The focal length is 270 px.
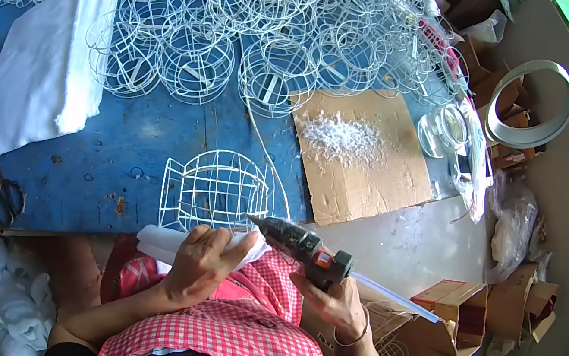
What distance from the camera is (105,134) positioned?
40.6cm

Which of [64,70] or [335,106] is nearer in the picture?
[64,70]

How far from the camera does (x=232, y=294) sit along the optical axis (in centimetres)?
42.9

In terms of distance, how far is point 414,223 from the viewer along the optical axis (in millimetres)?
1328

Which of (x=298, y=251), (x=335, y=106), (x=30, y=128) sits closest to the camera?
(x=298, y=251)

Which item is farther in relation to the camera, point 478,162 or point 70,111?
point 478,162

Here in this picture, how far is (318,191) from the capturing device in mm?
485

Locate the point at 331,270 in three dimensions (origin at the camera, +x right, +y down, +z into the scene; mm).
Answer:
(49, 92, 253)

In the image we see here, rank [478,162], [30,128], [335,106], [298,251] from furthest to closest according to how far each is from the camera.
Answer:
1. [478,162]
2. [335,106]
3. [30,128]
4. [298,251]

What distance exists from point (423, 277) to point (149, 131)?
5.007ft

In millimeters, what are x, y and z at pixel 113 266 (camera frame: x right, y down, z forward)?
(-324, 181, 421)

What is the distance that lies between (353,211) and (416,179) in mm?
193

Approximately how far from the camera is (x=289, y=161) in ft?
1.60

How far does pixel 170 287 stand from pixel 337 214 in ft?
1.03

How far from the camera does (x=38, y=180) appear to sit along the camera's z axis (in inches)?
13.54

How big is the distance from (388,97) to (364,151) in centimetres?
17.0

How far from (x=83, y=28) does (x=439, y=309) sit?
154.8cm

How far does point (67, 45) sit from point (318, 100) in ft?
1.72

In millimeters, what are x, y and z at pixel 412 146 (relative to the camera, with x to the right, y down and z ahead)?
(304, -68, 573)

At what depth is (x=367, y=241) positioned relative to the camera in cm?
126.6

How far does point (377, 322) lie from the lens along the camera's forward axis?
23.53 inches

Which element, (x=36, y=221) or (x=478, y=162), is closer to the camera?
(x=36, y=221)

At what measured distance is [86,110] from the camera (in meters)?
0.38
